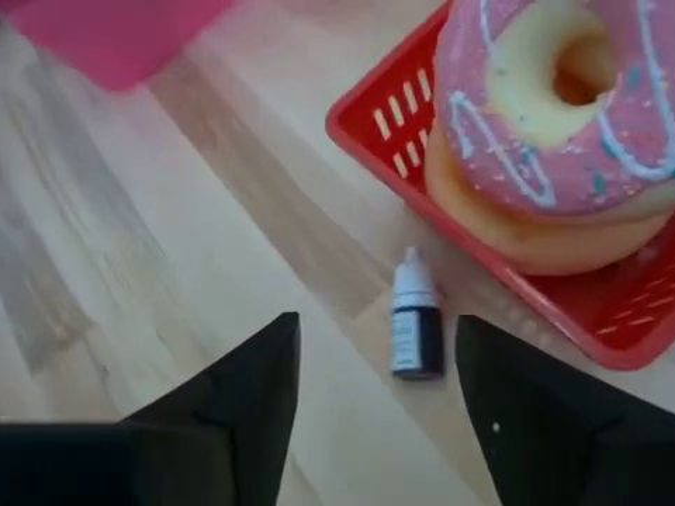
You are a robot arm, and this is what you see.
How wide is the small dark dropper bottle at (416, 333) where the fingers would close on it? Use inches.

0.7 inches

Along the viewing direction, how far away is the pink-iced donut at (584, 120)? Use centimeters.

11.2 centimeters

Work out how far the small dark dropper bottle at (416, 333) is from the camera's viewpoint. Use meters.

0.158 meters

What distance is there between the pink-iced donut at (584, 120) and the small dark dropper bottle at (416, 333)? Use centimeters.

8.3 centimeters

